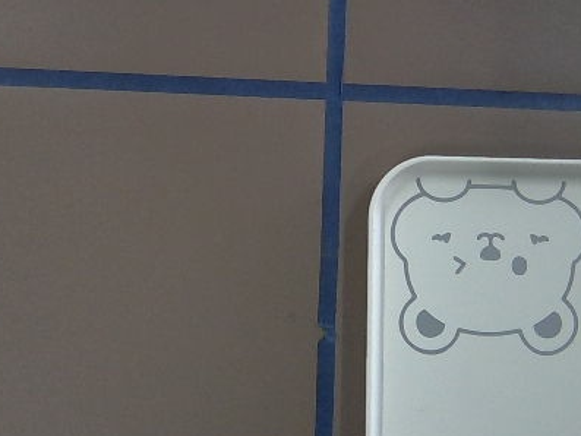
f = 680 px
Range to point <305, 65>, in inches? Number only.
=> 15.1
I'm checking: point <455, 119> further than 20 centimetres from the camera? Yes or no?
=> yes
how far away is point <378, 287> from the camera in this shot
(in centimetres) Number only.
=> 37.9
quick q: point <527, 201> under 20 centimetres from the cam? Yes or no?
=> no
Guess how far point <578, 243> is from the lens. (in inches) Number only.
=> 15.4
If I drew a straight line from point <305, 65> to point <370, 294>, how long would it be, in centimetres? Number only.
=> 13.4
